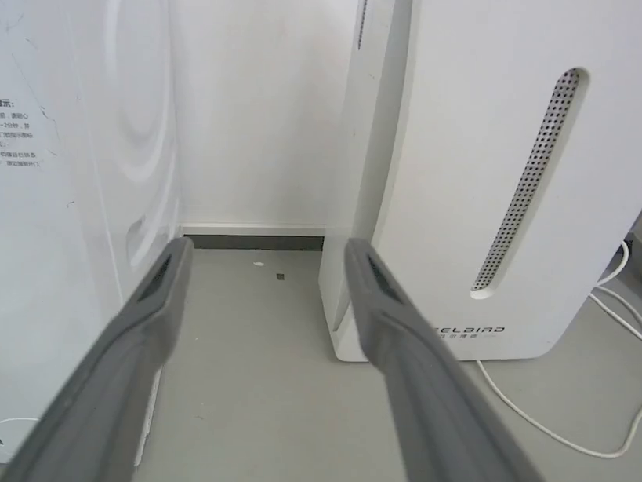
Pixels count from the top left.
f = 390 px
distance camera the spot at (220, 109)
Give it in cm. Estimated at 74.9 cm.
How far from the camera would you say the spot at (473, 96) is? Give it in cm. I'd say 43.1 cm.
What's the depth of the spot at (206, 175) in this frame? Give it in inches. Close to 32.4 in.
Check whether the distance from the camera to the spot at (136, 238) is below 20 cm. no
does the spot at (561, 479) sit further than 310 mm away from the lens yes
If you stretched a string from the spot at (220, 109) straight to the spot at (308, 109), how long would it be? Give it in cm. Best guess: 17.7 cm.
